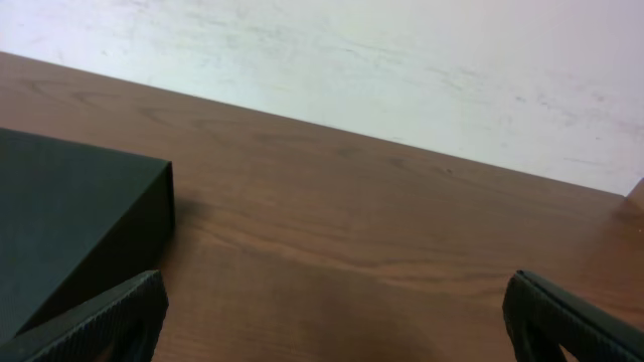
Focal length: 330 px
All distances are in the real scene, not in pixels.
spatial distance point 486,47 to point 478,117: 0.120 meters.
far object point 188,193 vs point 478,117: Point 478,117.
point 389,300 observed depth: 0.311 meters.
point 515,31 camera distance: 0.517 meters.
depth of point 486,47: 0.533 meters.
which farther point 322,231 vs point 320,280: Point 322,231.
